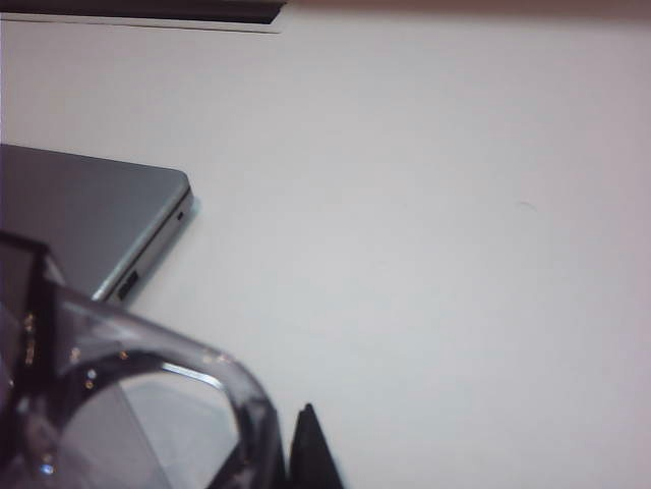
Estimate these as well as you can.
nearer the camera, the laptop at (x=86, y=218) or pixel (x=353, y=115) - The laptop at (x=86, y=218)
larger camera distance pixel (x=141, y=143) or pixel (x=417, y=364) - Pixel (x=141, y=143)
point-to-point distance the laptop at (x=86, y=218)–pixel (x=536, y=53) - 32 centimetres
